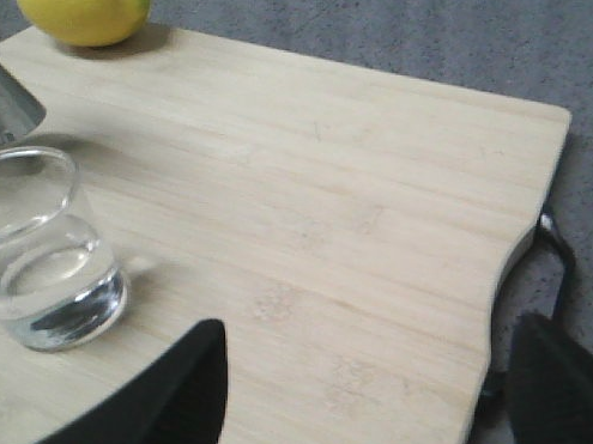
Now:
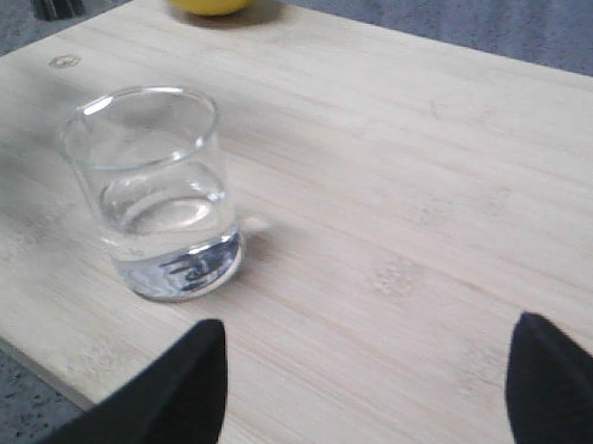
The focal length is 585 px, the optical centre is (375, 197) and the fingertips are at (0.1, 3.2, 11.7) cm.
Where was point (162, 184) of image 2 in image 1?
[37, 240]
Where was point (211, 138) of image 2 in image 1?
[78, 193]
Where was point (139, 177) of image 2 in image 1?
[11, 242]
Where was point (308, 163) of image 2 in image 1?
[193, 196]
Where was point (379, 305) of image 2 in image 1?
[257, 332]
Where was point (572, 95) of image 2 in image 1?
[443, 107]
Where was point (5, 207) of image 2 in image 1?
out of view
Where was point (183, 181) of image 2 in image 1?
[59, 233]
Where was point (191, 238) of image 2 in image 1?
[70, 290]
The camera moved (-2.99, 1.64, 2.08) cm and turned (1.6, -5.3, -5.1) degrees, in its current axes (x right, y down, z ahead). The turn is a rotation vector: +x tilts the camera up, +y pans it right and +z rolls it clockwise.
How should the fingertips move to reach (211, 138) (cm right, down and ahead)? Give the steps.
Match in image 1: (78, 193)
Lens distortion: small
With the camera's turn undone = (78, 193) rotated by (-1.6, 5.3, 5.1) degrees = (144, 186)
Disparity in x = 144 - 211 = -67 px
Pixels from centre = 144 - 375 = -231 px
Depth = (focal length * move right - pixels from centre * move ahead) / disparity = (585 * (-2.99) - (-231) * 2.08) / (-67) = (-1749.15 - (-480.48)) / (-67) = -1268.67 / (-67) = 18.9 cm
Right of the camera = (x - centre x) * depth / focal length = (211 - 375) * 18.9 / 585 = -5.3 cm
Down from the camera = (y - centre y) * depth / focal length = (138 - 197) * 18.9 / 585 = -1.9 cm
Offset = (right, down, depth) - fingertips = (-5.3, -1.9, 18.9) - (0.1, 3.2, 11.7) = (-5.4, -5.1, 7.2) cm
Is that point where the fingertips would close? no
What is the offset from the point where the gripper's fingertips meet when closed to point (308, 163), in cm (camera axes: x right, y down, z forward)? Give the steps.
Match in image 1: (193, 196)
Lens distortion: small
With the camera's turn undone = (193, 196) rotated by (-1.6, 5.3, 5.1) degrees = (251, 199)
Disparity in x = 251 - 308 = -57 px
Pixels from centre = 251 - 375 = -124 px
Depth = (focal length * move right - pixels from centre * move ahead) / disparity = (585 * (-2.99) - (-124) * 2.08) / (-57) = (-1749.15 - (-257.92)) / (-57) = -1491.23 / (-57) = 26.2 cm
Right of the camera = (x - centre x) * depth / focal length = (308 - 375) * 26.2 / 585 = -3.0 cm
Down from the camera = (y - centre y) * depth / focal length = (163 - 197) * 26.2 / 585 = -1.5 cm
Offset = (right, down, depth) - fingertips = (-3.0, -1.5, 26.2) - (0.1, 3.2, 11.7) = (-3.1, -4.7, 14.5) cm
Is that point where the fingertips would close? no
